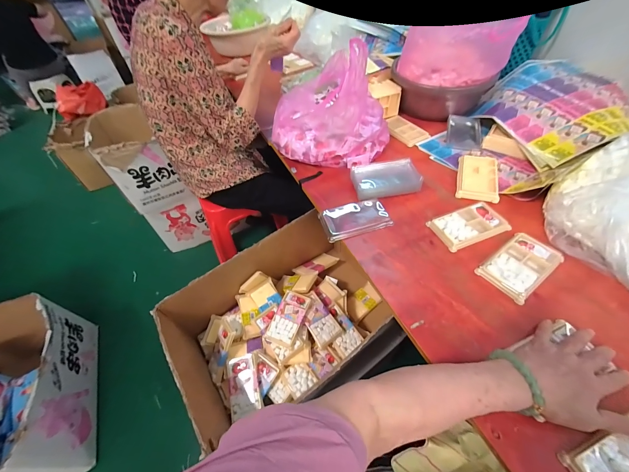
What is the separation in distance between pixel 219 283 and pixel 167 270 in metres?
1.00

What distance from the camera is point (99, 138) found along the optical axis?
47.26 inches

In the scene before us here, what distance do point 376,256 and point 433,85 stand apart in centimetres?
52.2

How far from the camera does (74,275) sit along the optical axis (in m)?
1.38

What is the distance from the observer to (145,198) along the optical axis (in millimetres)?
1124

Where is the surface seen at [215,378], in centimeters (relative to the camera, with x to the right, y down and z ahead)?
(-23.7, 34.1, 64.1)

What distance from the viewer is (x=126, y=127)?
1.25 m

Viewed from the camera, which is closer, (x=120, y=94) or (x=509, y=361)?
(x=509, y=361)

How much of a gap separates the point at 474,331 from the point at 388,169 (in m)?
0.37

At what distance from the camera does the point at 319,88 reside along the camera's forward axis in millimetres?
752

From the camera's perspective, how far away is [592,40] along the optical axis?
75.3 cm

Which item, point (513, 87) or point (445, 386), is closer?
point (445, 386)

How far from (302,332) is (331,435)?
0.46 meters

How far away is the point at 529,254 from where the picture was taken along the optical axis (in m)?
0.47

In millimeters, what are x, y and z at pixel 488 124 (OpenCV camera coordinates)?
(459, -294, 705)

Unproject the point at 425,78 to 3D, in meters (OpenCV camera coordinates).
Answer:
(0.301, -0.429, 0.728)

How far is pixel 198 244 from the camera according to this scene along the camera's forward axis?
143.8cm

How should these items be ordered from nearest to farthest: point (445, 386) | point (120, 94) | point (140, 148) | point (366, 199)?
point (445, 386), point (366, 199), point (140, 148), point (120, 94)

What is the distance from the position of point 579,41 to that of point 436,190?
70.4 cm

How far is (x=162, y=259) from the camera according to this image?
1.50 m

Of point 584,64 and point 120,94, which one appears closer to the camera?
point 584,64

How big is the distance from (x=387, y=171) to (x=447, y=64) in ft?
1.15

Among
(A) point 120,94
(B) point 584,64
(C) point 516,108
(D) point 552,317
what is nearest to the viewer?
(D) point 552,317
